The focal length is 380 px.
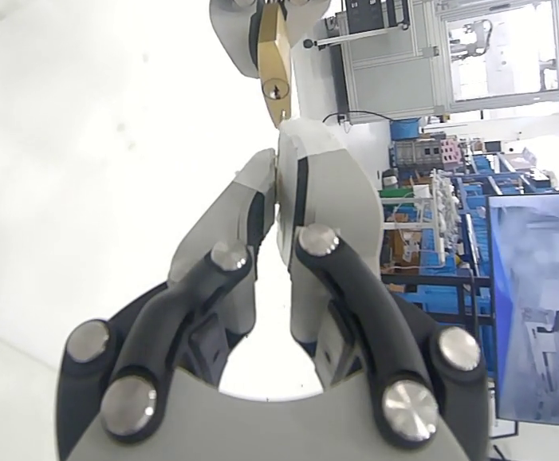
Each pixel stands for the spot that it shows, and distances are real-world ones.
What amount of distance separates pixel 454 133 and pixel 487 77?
2.937 m

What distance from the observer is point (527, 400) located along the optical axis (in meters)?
2.460

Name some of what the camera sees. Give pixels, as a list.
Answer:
- brass lock (272, 56)
- keyhole (276, 90)

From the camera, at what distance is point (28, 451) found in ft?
0.755

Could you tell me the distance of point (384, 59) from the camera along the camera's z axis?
2.950 meters

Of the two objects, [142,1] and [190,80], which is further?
[190,80]

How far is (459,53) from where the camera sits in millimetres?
2689

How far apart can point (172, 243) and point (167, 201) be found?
0.124ft

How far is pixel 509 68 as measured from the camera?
266.2 cm

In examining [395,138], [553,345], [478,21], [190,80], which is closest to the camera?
[190,80]

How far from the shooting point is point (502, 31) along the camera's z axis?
101.14 inches

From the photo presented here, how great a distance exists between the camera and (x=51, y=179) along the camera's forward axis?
225 mm

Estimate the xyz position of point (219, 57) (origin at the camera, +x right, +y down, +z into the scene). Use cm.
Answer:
(-6.0, -18.5, 37.8)

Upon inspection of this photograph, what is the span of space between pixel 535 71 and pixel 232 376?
3187mm

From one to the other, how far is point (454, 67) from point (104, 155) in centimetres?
315.9

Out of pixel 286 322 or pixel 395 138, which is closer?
pixel 286 322

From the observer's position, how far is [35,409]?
233 mm

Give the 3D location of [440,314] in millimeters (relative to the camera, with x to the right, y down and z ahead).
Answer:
(1033, 516, 2583)
